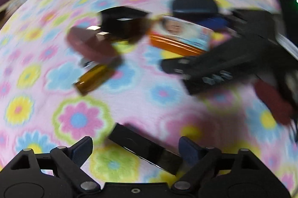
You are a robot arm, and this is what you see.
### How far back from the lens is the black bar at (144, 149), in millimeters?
152mm

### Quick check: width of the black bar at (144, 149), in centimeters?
2.0cm

